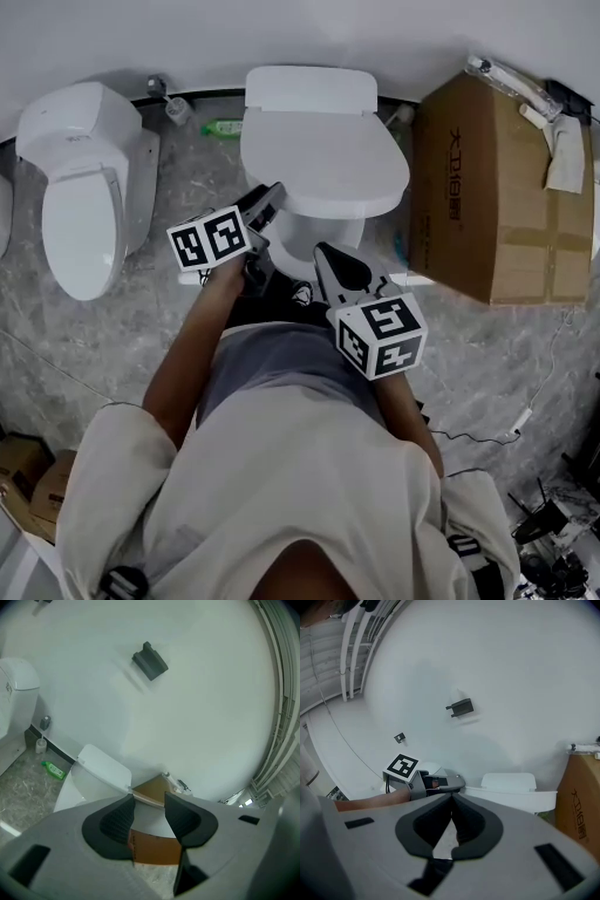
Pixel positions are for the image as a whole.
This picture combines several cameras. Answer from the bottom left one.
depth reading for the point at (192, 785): 123.6 centimetres.
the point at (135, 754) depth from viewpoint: 75.4 centimetres.
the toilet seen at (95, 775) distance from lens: 43.6 centimetres.
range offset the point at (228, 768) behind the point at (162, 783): 28.1 centimetres.
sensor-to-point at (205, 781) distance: 124.5 centimetres.
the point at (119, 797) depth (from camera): 8.3 centimetres.
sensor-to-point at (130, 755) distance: 75.5 centimetres.
